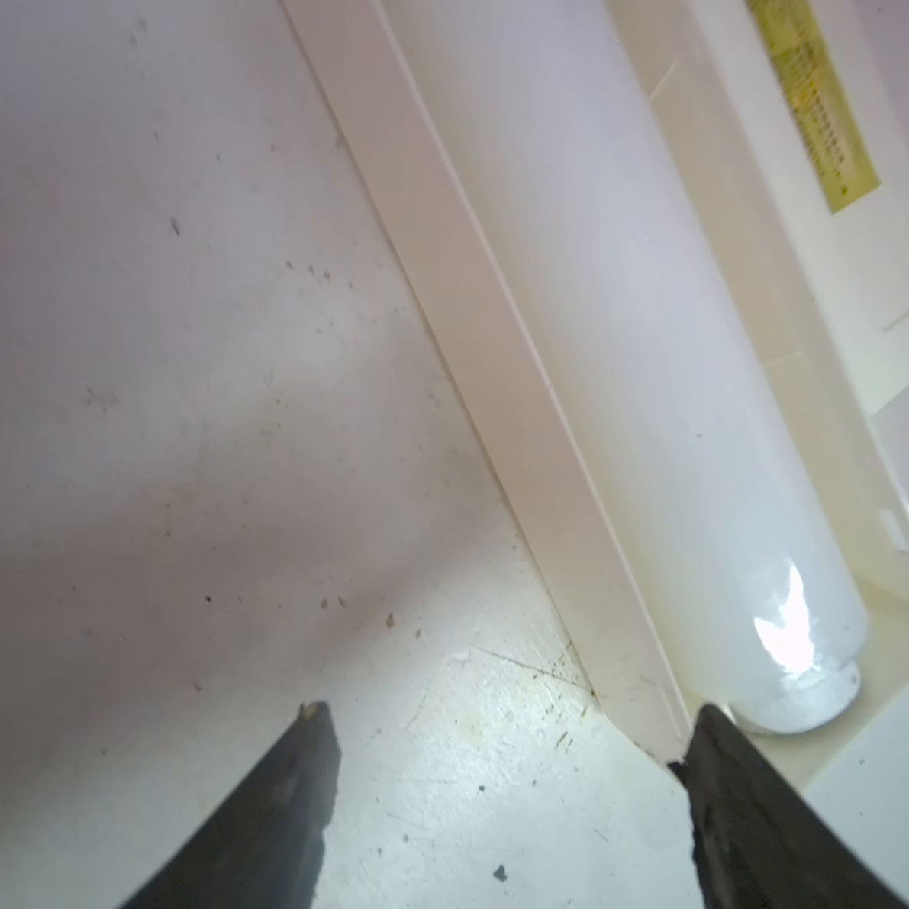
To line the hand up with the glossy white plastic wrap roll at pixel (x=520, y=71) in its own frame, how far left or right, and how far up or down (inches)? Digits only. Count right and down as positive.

[0.1, -4.2]

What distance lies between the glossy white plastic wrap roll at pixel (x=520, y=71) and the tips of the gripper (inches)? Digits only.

5.1

